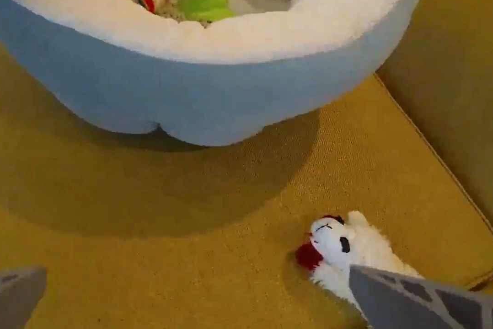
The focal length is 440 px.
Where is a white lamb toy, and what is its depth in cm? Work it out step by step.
Location: (338, 243)
Opposite edges: (324, 288), (383, 234)
Size in the image = √((383 − 324)² + (288 − 234)²) = 80 px
Physical size ≈ 7.8 cm
Distance = focal length × physical size ÷ size in the image = 440 × 7.8 ÷ 80 = 42.9 cm
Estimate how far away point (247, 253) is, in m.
0.451
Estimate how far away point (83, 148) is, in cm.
49.2
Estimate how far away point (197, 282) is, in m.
0.424
